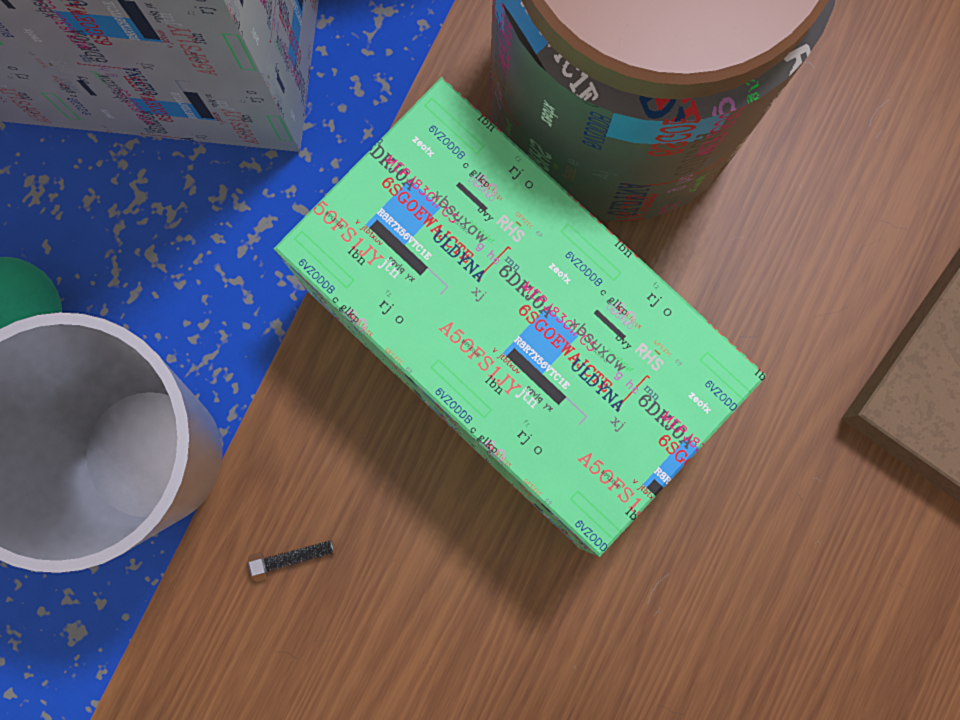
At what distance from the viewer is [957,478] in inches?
16.00

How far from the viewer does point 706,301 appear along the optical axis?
43.4 cm

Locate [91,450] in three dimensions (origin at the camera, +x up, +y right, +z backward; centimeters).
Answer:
(-3.0, -12.7, -42.4)

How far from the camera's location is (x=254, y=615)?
42.2cm

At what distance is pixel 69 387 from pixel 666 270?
0.196m

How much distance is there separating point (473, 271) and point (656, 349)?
0.181 feet

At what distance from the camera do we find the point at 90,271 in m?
0.435

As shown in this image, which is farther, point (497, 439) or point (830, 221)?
point (830, 221)

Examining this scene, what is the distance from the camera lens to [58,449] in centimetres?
40.2

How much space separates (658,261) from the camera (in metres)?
0.435

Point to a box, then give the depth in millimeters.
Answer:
(518, 318), 358 millimeters

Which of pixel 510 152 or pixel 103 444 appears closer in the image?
pixel 510 152

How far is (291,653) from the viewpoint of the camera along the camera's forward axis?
421mm

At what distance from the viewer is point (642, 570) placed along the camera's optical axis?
1.390ft

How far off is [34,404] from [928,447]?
27.4 cm

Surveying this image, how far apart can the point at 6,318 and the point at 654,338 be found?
199mm

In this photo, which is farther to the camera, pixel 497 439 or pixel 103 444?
pixel 103 444

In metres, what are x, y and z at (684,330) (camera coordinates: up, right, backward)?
(0.008, 0.057, -0.358)
